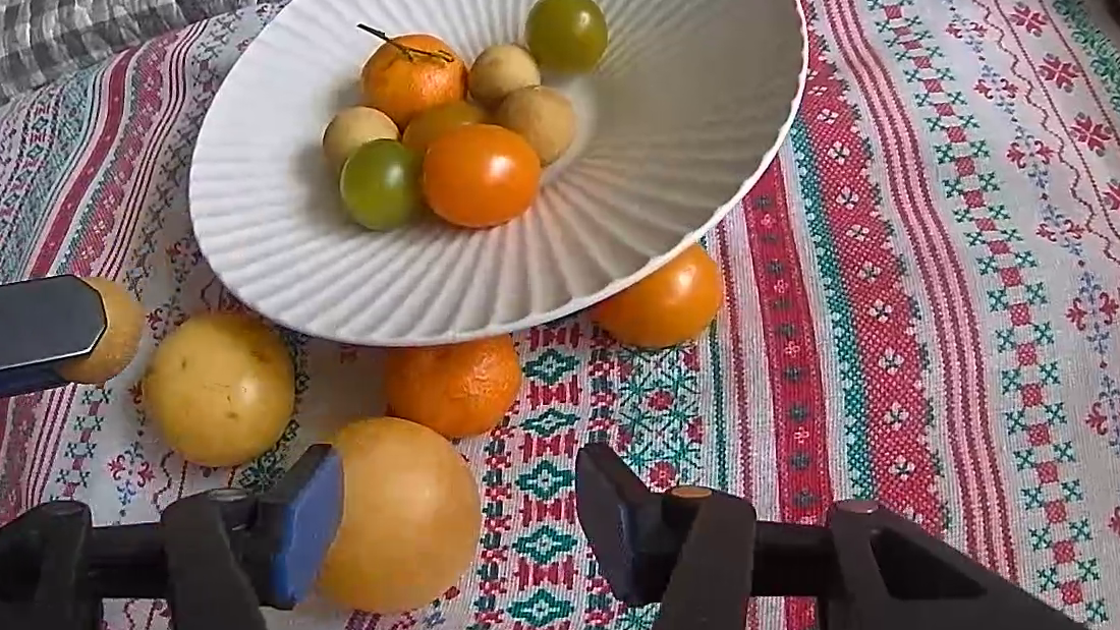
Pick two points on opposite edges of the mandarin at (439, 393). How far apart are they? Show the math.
Real span ~ 3.7 cm
Endpoints: (386, 401), (522, 381)
Span in the image = sqrt((522 - 386)**2 + (401 - 381)**2) = 137 px
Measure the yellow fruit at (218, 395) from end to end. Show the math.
Real span ~ 4.8 cm
Endpoints: (218, 311), (218, 467)
Span in the image = 467 - 311 = 156 px
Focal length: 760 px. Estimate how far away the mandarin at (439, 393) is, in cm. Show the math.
Depth = focal length * real span / span in the image = 760 * 3.7 / 137 = 20.5 cm
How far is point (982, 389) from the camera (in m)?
0.162
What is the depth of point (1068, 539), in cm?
13.2
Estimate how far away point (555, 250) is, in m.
0.203
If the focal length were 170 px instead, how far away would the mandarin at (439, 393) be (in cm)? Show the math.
Depth = focal length * real span / span in the image = 170 * 3.7 / 137 = 4.6 cm
